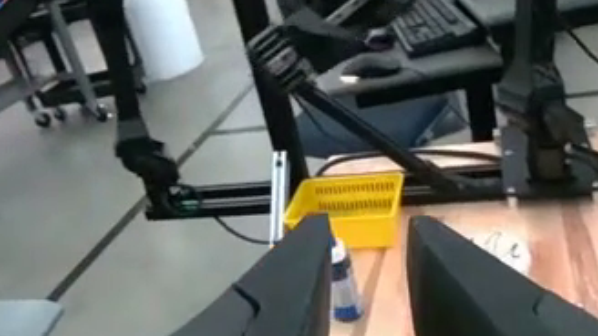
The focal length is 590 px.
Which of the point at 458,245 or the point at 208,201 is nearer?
the point at 458,245

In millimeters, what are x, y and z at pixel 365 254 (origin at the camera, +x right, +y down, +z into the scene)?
(88, 113, 781)

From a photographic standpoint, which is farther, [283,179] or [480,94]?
[480,94]

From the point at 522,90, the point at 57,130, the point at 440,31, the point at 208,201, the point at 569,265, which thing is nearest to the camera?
the point at 569,265

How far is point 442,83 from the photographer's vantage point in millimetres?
1152

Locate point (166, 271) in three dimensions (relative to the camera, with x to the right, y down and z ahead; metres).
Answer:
(-0.538, 0.418, 2.447)

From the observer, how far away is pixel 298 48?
52.3cm

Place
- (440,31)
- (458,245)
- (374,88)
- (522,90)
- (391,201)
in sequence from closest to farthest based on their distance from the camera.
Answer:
1. (458,245)
2. (522,90)
3. (391,201)
4. (374,88)
5. (440,31)

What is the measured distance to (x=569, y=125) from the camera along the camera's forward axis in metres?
0.749

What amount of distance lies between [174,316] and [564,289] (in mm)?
1754

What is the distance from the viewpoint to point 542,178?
79.4cm

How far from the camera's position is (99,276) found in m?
2.536

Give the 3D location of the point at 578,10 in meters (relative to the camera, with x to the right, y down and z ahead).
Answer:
(0.527, -0.297, 1.079)

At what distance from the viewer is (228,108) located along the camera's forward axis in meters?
3.768

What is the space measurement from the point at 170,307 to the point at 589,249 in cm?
179.2

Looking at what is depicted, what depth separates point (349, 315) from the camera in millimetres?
676

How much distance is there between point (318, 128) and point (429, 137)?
673 mm

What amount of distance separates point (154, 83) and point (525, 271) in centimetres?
424.9

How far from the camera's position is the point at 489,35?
1.186m

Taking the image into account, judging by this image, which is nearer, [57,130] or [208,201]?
[208,201]

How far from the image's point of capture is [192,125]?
3646 millimetres

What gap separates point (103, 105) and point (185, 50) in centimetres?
71.9

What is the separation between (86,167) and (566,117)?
3.337 m
